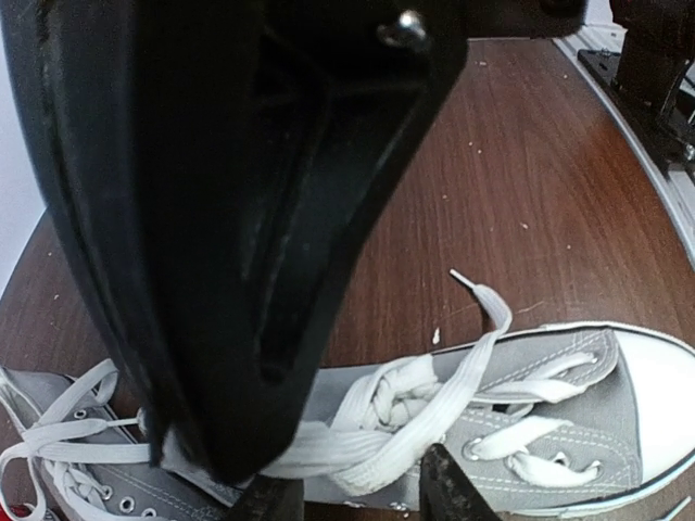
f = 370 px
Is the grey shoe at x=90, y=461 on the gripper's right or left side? left
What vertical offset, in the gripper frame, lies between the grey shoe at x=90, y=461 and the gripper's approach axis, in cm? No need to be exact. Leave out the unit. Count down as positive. 5
